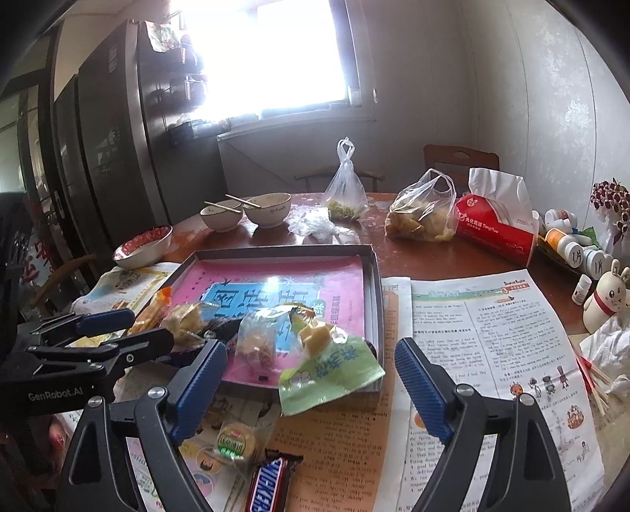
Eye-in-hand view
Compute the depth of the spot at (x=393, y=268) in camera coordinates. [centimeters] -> 36.0 cm.
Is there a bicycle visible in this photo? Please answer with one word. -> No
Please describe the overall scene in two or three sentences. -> A robotic gripper with two blue-padded fingers is positioned over a table partly covered with newspapers. On the table are a tray holding wrapped items, a Snickers bar, bowls with chopsticks, clear plastic bags and a red tissue pack. A dark refrigerator and a bright window are visible in the background.
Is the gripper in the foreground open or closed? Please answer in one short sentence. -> The gripper is open.
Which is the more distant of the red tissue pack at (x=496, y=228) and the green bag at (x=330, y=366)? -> The red tissue pack.
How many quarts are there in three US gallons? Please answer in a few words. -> Twelve quarts
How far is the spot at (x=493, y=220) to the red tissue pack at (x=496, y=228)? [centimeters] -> 1.6 cm.
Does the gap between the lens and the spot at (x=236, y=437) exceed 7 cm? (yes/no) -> Yes.
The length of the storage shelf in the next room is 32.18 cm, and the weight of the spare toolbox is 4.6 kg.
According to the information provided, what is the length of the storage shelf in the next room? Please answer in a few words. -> 32.18 cm
